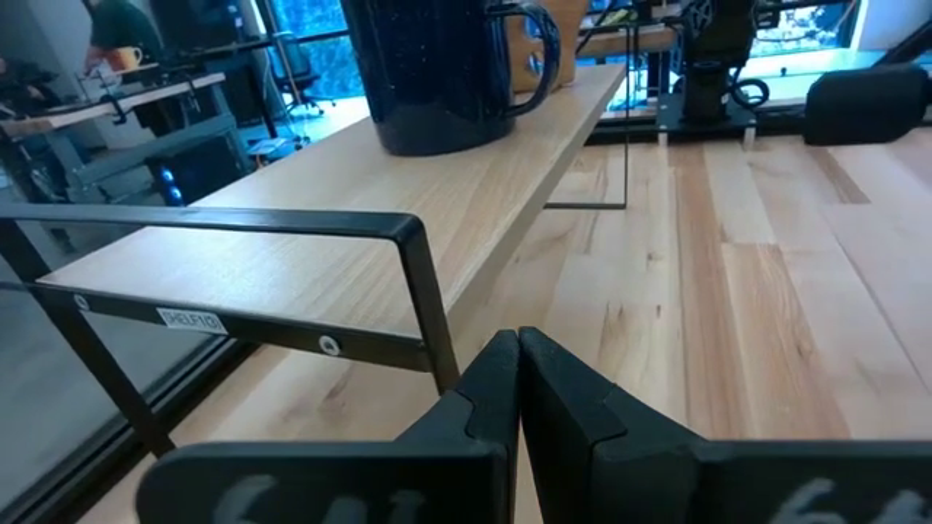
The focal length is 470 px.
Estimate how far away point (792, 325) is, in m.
0.312
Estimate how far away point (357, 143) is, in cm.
31.9
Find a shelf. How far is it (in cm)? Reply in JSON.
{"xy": [366, 219], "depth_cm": 11.4}
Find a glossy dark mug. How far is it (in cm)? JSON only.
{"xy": [439, 66], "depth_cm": 24.3}
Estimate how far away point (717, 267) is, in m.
0.385
